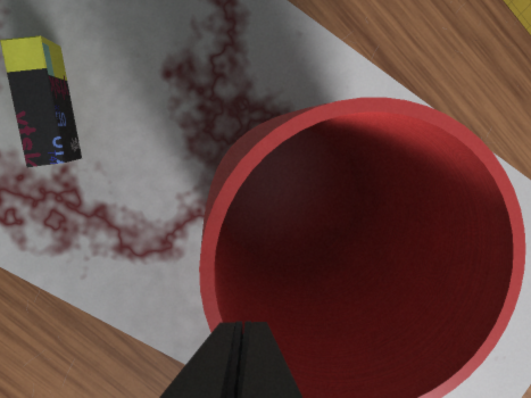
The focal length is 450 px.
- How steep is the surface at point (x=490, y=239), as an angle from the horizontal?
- Around 90°.
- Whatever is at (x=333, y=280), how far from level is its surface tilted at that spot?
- Around 87°.
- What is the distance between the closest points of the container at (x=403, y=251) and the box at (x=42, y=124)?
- Around 8.5 cm.
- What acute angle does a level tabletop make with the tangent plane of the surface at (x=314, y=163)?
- Around 0°.
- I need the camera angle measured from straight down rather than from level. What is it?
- Around 11°.
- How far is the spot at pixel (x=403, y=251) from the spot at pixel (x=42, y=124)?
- Around 21.3 cm.
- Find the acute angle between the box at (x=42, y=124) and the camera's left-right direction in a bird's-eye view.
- Around 83°.
